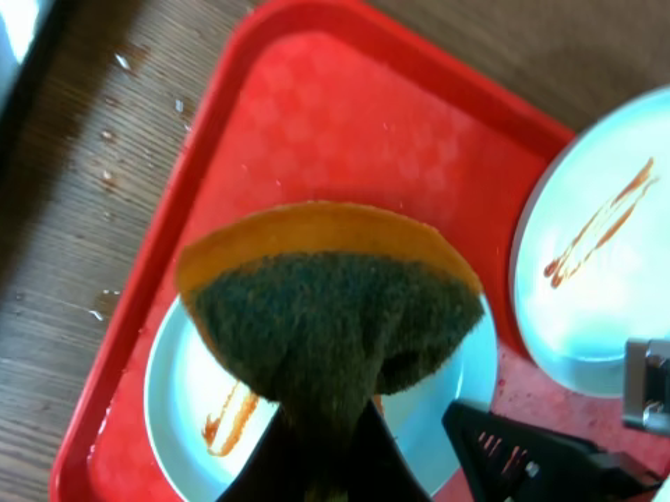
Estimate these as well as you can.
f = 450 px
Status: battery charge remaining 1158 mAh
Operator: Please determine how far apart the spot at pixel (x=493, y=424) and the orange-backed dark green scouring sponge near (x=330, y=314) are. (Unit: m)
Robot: 0.196 meters
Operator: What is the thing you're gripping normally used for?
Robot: Scrubbing dishes clean.
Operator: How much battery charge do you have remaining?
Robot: 1158 mAh.
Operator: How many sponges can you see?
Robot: One.
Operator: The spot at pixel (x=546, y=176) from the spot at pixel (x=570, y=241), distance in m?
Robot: 0.053 meters
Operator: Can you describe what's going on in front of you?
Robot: I'm looking down at a wooden surface with a red tray on it, and a sponge is held over a pale round dish. That dish and another one to the right both have reddish-brown smears on them. There are also some drops of liquid on the wood to the left of the tray.
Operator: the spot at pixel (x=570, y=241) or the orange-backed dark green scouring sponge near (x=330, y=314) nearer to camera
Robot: the orange-backed dark green scouring sponge near (x=330, y=314)
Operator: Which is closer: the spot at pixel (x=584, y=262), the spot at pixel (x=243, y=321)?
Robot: the spot at pixel (x=243, y=321)
